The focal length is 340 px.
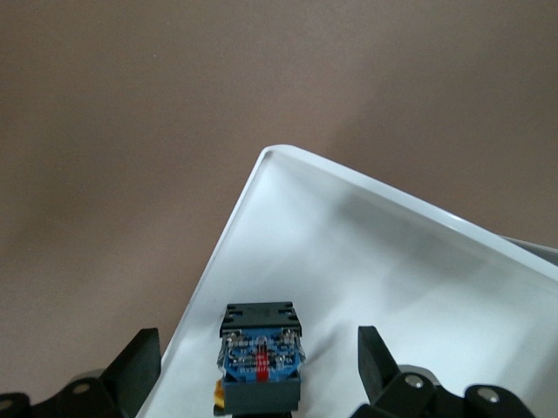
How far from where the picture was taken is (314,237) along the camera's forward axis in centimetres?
20.5

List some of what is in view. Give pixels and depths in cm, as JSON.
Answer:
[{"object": "shallow white tray", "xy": [366, 260], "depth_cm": 20.6}, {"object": "relay", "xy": [259, 353], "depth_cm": 15.3}]

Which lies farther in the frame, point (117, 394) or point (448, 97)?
point (448, 97)

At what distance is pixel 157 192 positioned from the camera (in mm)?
304

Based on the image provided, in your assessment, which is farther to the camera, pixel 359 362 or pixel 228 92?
pixel 228 92

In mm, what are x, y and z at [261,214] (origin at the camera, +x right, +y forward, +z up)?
(-11, 203, -3)

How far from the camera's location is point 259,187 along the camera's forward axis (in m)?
0.201

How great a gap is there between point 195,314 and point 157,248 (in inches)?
4.94

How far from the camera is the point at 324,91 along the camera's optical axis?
302mm

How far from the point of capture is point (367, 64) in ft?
0.987

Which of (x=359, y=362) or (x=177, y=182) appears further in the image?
(x=177, y=182)

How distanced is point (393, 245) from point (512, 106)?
0.222 meters

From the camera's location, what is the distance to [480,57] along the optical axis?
0.306m

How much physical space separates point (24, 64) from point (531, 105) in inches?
17.90

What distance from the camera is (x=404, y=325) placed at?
0.206 m

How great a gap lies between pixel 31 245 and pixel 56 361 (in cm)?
11.5

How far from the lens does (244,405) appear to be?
14.6 cm

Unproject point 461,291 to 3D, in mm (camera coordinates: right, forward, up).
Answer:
(109, 202, -49)
